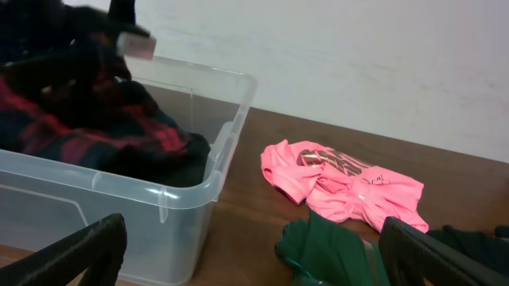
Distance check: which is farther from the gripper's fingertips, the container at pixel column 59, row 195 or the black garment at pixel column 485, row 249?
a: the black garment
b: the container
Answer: a: the black garment
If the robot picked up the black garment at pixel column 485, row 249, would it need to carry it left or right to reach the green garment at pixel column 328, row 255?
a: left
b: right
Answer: a: left
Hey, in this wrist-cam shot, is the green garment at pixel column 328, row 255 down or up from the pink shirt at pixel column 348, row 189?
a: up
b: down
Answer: b: down
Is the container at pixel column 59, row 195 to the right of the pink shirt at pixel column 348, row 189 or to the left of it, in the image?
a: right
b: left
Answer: b: left
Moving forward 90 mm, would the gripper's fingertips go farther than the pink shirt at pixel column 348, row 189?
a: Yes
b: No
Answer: b: No
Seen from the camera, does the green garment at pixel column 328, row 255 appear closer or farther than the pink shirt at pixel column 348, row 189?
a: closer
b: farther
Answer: a: closer
